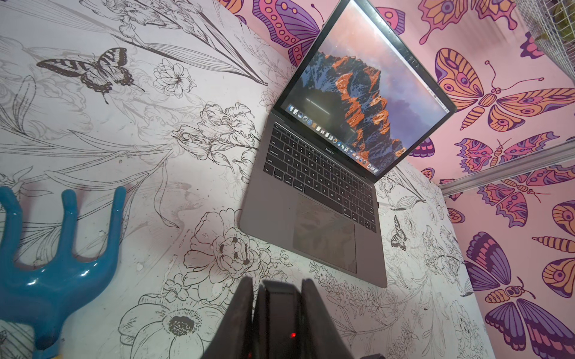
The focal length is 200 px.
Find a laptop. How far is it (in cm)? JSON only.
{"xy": [362, 103], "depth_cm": 37.1}
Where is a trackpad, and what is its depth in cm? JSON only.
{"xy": [324, 232], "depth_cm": 33.2}
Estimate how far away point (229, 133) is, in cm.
31.2
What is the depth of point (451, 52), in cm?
46.5
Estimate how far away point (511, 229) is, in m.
0.614
